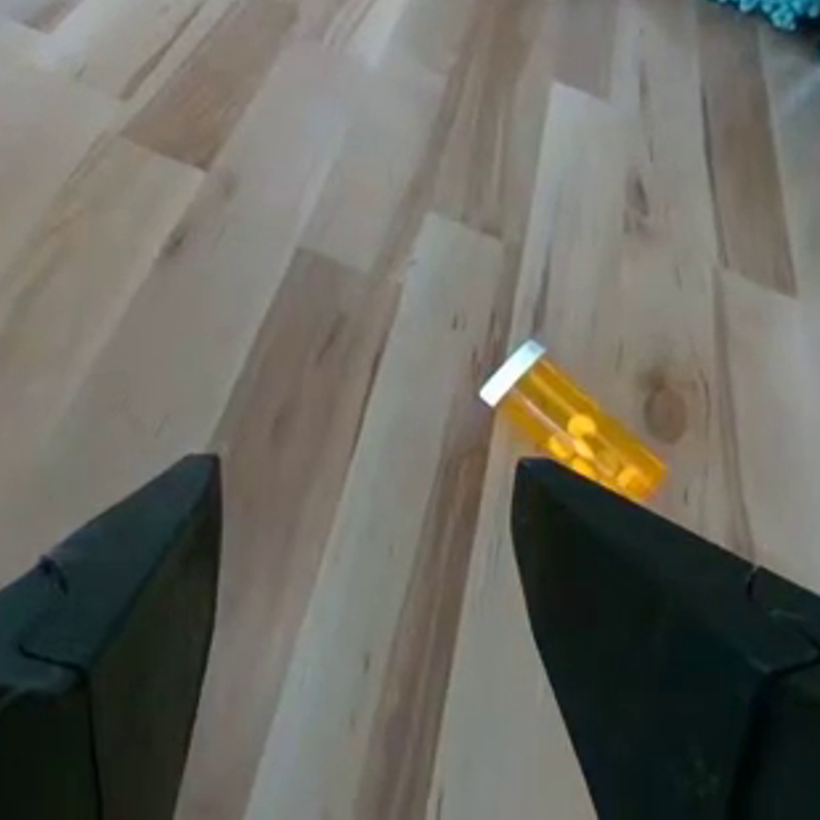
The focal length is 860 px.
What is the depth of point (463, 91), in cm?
43.0
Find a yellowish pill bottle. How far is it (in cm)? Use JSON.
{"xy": [526, 394], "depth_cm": 29.9}
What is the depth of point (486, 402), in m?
0.31
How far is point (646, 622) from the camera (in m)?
0.07
